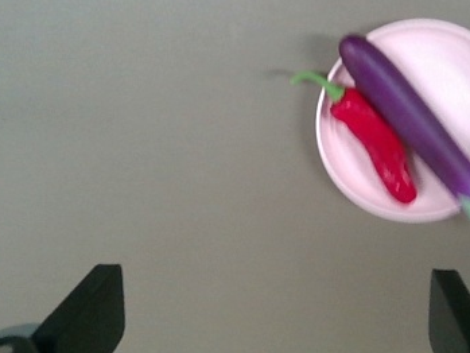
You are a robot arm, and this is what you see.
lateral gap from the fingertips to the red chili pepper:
Right: 5.0 cm
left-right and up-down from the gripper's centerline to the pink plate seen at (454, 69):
Right: 15.3 cm, then up: 6.4 cm
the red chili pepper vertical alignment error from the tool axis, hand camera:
Up: 2.6 cm
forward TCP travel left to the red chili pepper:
33.5 cm
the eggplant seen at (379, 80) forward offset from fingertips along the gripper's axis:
31.6 cm
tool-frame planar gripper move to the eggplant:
Right: 7.2 cm, then up: 5.5 cm
